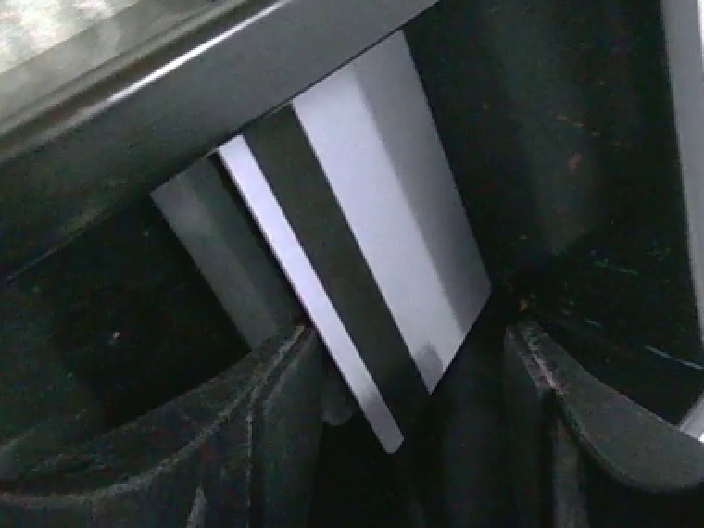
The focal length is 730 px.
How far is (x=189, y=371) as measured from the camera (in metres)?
0.159

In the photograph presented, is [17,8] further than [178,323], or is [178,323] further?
[178,323]

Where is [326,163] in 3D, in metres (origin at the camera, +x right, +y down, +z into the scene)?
(-0.005, -0.020, 0.147)

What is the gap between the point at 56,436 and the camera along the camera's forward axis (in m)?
0.147

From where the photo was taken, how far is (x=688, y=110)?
0.364 ft

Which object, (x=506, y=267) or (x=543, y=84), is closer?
(x=543, y=84)

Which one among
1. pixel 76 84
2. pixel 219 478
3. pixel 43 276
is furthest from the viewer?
pixel 43 276

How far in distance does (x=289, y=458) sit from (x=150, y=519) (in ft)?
0.182

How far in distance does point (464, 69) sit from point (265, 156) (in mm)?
42

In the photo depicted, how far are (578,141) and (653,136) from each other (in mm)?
17

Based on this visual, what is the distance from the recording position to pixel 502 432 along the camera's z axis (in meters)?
0.157

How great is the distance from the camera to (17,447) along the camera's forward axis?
0.143 metres

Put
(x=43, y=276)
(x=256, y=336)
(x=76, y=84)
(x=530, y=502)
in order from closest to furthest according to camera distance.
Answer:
(x=76, y=84)
(x=530, y=502)
(x=43, y=276)
(x=256, y=336)

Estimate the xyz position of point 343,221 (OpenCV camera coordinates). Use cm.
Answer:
(-0.1, -0.9, 15.4)

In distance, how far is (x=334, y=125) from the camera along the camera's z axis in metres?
0.145

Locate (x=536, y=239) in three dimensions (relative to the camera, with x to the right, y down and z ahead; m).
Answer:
(0.041, -0.005, 0.160)

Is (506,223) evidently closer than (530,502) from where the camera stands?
No

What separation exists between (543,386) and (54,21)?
10.0 centimetres

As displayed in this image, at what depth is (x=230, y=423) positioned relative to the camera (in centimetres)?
9.6

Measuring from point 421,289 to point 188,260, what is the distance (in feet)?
0.177

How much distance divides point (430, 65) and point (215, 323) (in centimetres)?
7.0

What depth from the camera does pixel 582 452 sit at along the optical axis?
0.077m

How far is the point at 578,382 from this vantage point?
0.103 metres
